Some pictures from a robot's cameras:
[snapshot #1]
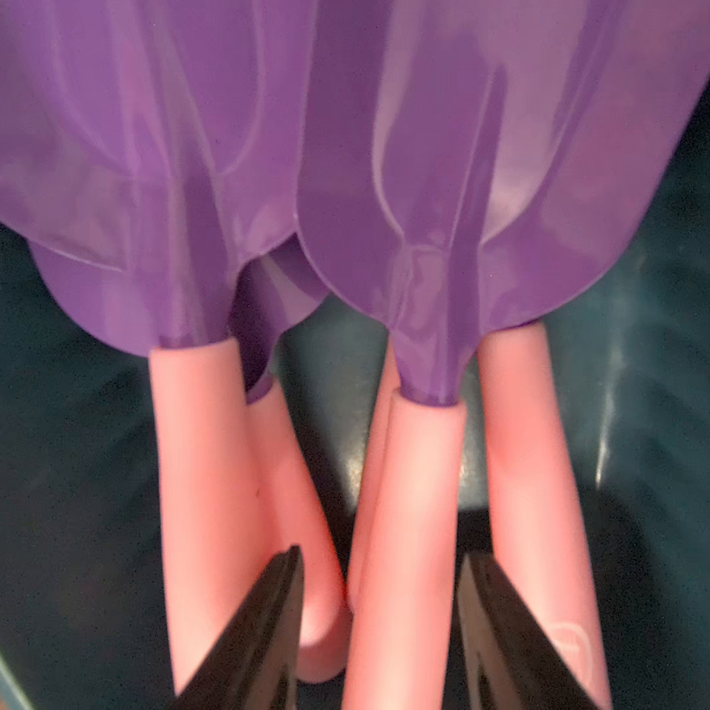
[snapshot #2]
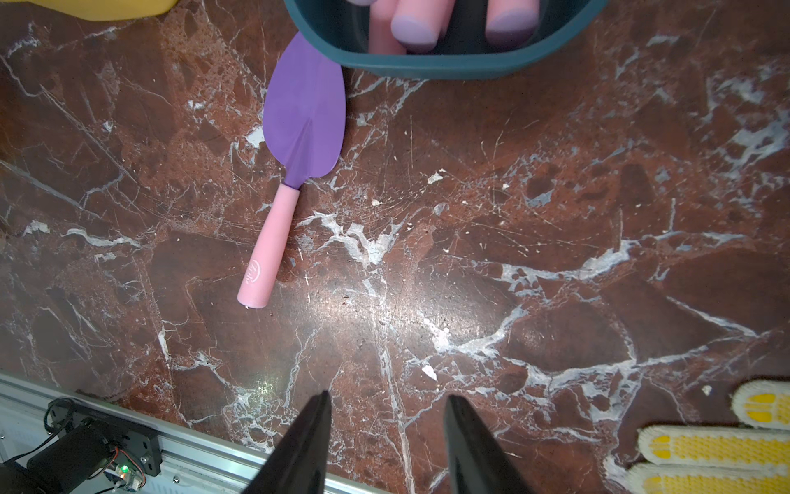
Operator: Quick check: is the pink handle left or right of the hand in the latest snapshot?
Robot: Left.
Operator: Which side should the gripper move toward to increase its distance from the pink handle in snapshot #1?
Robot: Left.
